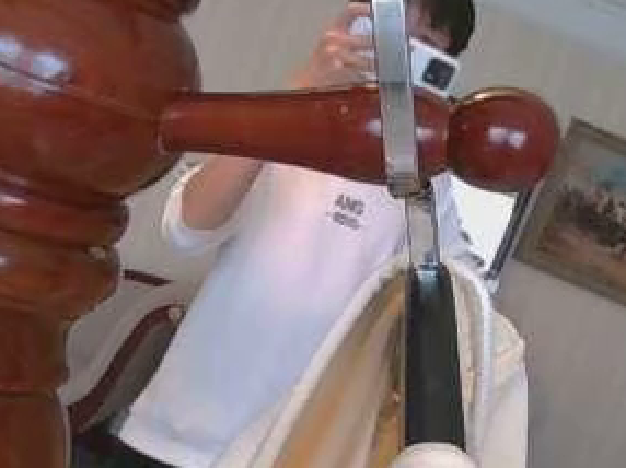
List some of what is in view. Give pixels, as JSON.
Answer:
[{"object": "clothes hanger", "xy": [434, 357]}, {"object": "shirt", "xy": [314, 462]}]

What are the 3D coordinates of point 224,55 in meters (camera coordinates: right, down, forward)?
(-0.342, -0.692, 3.550)

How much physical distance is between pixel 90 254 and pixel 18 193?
0.097 feet

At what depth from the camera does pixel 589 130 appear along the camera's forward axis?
133.98 inches

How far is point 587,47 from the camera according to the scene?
3408mm

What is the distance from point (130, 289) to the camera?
11.496 feet

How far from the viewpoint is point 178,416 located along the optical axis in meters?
1.352

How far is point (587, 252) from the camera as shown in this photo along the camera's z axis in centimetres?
340.7

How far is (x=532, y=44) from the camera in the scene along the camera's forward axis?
343.0cm

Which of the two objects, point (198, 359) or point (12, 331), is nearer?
point (12, 331)

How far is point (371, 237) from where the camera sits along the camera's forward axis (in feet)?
4.610

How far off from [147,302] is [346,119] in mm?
3080

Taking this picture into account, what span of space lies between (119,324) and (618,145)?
203.1 centimetres

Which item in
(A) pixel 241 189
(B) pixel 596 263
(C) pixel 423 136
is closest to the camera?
(C) pixel 423 136

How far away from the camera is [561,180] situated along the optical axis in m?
3.405

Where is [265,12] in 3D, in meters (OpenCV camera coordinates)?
(-0.177, -0.859, 3.534)

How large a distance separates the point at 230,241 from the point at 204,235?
0.425 feet

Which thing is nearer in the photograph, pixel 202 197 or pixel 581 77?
pixel 202 197
